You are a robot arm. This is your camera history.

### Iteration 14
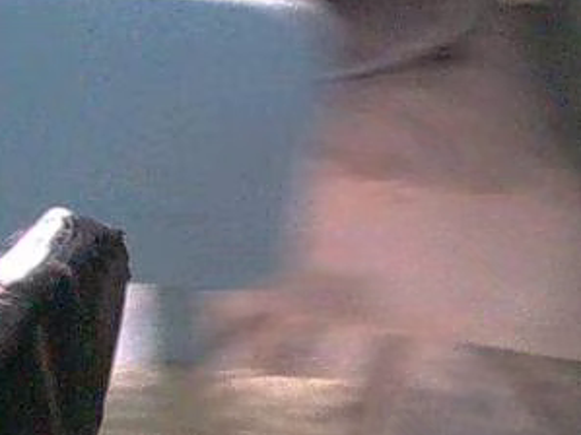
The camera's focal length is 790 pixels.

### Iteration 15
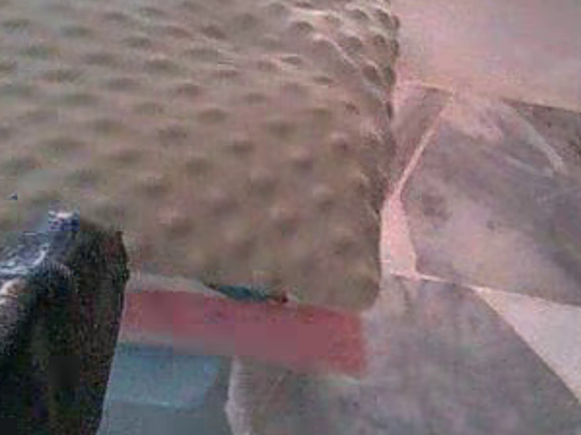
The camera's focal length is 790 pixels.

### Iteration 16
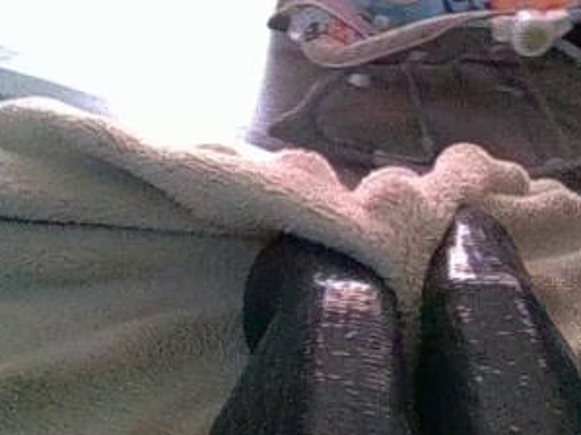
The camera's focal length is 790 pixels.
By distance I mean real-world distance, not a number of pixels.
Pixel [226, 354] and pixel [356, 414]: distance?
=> 4.4 centimetres.
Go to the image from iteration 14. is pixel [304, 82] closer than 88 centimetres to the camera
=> Yes.
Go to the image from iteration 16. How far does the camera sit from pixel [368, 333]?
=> 6.8 centimetres.
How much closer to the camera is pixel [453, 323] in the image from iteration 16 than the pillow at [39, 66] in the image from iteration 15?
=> 26.2 centimetres.
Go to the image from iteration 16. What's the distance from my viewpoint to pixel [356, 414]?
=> 6.1 centimetres.
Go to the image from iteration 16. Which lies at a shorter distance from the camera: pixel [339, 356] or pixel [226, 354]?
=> Pixel [339, 356].
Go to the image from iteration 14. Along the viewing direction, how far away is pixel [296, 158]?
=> 43.5 centimetres.
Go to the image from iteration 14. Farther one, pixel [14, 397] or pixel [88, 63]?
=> Pixel [88, 63].
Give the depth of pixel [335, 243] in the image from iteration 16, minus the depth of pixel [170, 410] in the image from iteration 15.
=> -28.2 centimetres.
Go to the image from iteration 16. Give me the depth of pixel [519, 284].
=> 7.5 centimetres.
